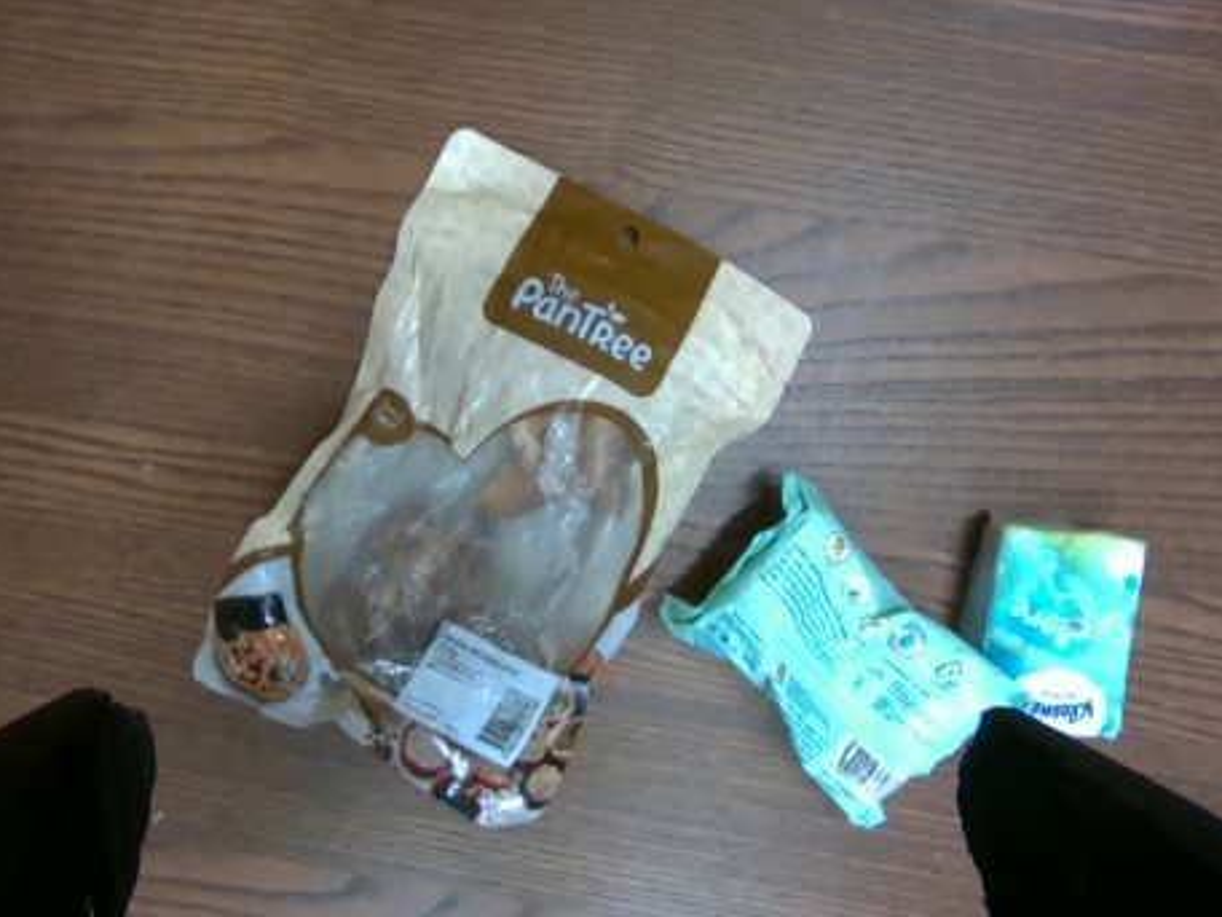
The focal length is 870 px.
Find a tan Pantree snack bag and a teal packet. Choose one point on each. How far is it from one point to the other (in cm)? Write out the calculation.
Tan Pantree snack bag: pixel (582, 352), depth ~ 30.5 cm
Teal packet: pixel (880, 687), depth ~ 31.0 cm
Gap across the image ~ 16.0 cm
Depth gap = 31.0 - 30.5 = 0.5 cm
Total distance = sqrt(gap across the image**2 + depth gap**2) = sqrt(16.0**2 + 0.5**2) = 16.0 cm
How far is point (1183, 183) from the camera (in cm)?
32.9
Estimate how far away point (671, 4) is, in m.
0.334
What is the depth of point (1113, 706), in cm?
30.9
